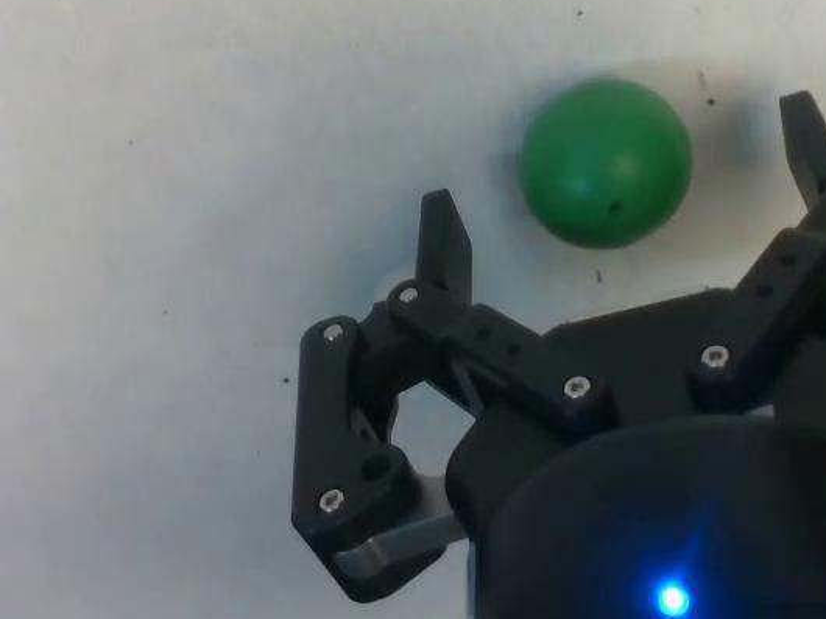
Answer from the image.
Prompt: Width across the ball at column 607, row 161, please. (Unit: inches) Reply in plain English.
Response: The real width of the ball at column 607, row 161 is roughly 1.7in.

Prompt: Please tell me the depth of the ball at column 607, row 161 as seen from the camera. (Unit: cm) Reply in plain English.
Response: The ball at column 607, row 161 sits 22.1cm from the camera.

